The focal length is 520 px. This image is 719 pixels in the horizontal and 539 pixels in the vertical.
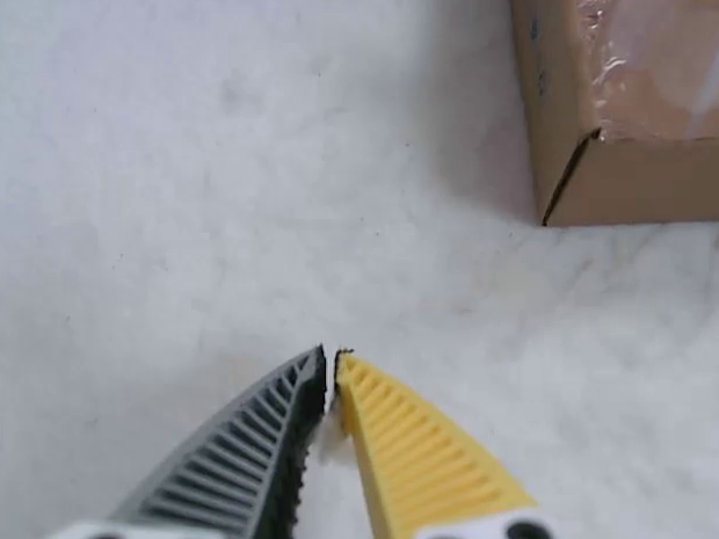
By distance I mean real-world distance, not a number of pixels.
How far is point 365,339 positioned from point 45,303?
0.375 feet

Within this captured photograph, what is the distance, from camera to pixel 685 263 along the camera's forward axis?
0.165 meters

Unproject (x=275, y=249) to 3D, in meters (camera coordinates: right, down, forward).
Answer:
(-0.029, -0.007, 0.182)

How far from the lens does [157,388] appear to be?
0.553 feet

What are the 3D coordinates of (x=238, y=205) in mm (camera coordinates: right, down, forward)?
(-44, -23, 191)

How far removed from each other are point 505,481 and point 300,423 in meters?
0.042

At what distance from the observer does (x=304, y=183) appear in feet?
0.627

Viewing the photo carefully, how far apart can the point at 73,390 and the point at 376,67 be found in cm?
16.0

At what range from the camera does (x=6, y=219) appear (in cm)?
20.0

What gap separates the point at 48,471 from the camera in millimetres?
163

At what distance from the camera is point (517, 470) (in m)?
0.148

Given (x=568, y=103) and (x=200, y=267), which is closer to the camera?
(x=568, y=103)

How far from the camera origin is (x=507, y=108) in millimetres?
194

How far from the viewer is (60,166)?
20.7 cm

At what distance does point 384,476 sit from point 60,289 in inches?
5.83

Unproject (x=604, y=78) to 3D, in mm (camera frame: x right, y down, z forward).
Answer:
(62, -49, 134)

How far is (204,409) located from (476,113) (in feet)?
0.460

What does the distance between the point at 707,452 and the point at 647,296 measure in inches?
1.84

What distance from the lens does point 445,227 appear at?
0.585ft

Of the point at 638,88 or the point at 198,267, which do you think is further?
the point at 198,267
